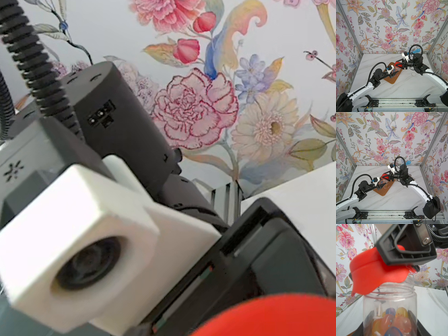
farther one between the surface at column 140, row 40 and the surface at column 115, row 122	The surface at column 140, row 40
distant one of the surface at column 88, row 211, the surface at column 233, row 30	The surface at column 233, row 30
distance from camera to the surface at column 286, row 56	689 mm
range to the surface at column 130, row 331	101 mm
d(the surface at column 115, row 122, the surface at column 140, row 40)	522 mm
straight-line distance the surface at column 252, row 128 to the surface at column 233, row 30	169 mm
